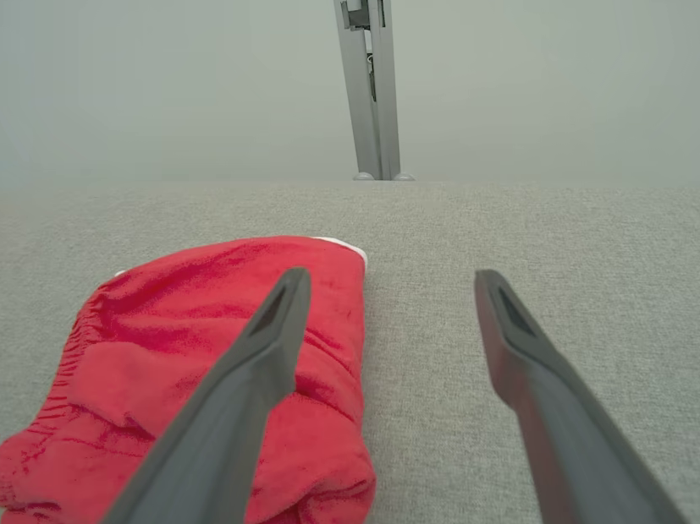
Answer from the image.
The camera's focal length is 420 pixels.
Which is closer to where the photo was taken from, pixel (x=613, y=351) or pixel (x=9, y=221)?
pixel (x=613, y=351)
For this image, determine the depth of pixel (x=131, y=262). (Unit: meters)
0.326
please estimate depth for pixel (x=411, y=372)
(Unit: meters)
0.213
